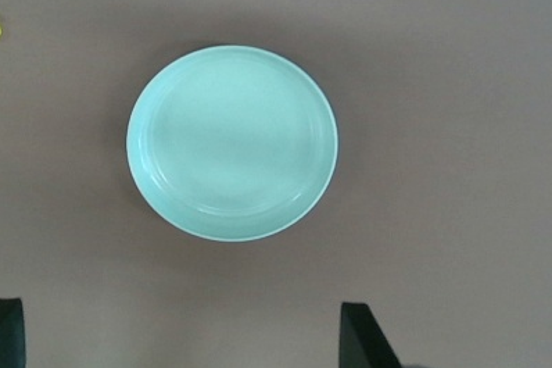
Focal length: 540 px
### What's the approach-axis offset to the green plate at (233, 143) from the fingertips?
365 millimeters

### Sideways, where's the green plate at (233, 143) compared to the fingertips?
25 millimeters to the right

